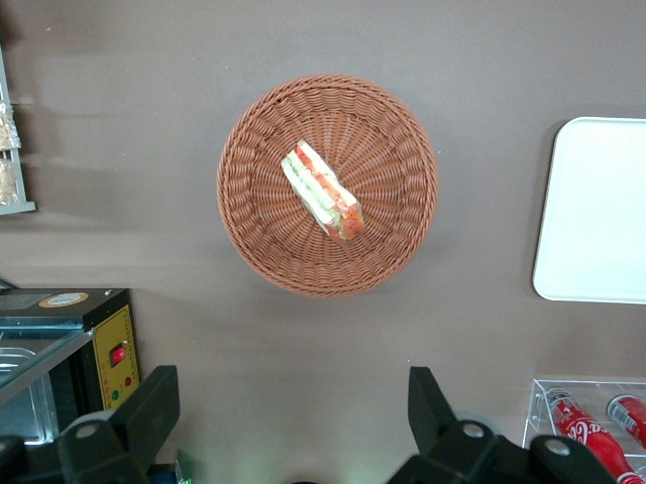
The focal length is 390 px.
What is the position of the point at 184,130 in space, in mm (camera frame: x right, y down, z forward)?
(-204, -169, 563)

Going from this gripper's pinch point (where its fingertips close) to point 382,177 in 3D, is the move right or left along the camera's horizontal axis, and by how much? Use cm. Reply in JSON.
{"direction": "right", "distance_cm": 9.2}

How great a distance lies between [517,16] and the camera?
0.515 metres

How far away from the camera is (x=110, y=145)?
1.873ft

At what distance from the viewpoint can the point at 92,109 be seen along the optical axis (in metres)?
0.560

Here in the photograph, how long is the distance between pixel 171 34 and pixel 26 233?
377 mm

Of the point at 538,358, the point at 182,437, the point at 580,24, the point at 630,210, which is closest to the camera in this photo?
the point at 580,24

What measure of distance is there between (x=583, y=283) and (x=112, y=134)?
2.418ft

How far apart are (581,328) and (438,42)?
0.481m

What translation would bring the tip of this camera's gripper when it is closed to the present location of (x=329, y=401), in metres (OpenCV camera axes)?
(0.018, 0.206, 0.489)

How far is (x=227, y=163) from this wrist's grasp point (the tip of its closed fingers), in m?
0.403

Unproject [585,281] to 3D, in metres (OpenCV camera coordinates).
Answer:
(0.395, 0.052, 0.590)

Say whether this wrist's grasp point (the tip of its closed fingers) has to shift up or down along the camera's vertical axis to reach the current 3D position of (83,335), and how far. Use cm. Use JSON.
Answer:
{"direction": "down", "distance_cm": 6.1}

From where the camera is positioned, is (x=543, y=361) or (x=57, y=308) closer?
(x=57, y=308)

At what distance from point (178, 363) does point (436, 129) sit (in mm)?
546

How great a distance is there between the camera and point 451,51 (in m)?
0.527

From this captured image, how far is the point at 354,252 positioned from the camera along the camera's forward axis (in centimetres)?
57.9

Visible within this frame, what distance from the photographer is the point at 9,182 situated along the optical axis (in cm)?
56.2

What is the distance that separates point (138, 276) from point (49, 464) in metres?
0.563

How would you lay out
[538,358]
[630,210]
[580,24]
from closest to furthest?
[580,24]
[630,210]
[538,358]

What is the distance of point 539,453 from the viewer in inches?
3.71

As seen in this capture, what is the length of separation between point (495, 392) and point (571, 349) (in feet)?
0.453

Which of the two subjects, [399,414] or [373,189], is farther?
[399,414]

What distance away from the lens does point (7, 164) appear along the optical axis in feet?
1.832

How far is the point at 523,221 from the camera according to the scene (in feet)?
1.885

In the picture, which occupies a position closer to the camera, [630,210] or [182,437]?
[630,210]

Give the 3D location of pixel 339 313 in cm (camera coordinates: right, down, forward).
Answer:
(2.2, 10.4, 61.6)
